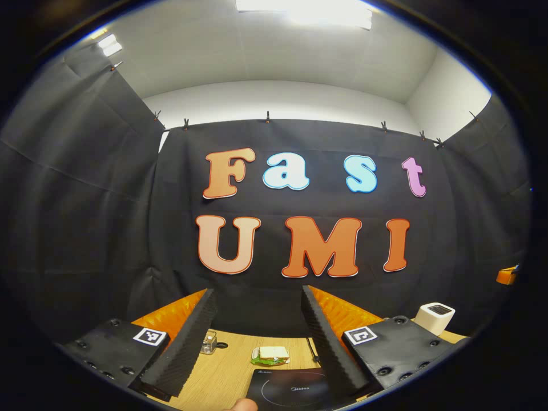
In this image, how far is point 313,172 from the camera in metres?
0.95

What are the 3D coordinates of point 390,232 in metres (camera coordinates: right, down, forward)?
(0.614, 0.156, 0.809)

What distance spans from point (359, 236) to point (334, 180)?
0.35 meters

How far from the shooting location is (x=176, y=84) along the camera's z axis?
180.0 centimetres

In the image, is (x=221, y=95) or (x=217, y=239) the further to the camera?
(x=221, y=95)

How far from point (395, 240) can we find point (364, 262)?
227 mm

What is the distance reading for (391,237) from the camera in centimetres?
80.1

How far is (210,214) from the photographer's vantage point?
0.92 meters

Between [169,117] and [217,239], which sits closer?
[217,239]

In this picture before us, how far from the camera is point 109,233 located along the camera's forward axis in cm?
53.9

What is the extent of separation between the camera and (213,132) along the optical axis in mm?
1125

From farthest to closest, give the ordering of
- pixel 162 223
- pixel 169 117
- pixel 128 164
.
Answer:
pixel 169 117 > pixel 162 223 > pixel 128 164

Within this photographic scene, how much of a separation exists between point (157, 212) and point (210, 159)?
1.603ft

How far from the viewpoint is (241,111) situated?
68.67 inches

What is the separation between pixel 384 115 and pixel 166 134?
95.28 inches

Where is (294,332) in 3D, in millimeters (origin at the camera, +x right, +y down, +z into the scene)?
(127, 718, 702)

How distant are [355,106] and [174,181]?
218.3 cm

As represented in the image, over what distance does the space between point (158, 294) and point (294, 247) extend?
0.83m

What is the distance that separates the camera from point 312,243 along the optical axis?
32.14 inches

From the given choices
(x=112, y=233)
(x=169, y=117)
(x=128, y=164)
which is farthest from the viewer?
(x=169, y=117)

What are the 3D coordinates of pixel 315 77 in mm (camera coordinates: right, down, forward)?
(638, -1975, 1859)

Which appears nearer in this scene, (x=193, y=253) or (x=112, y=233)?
(x=112, y=233)

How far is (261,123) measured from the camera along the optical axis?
111.5cm
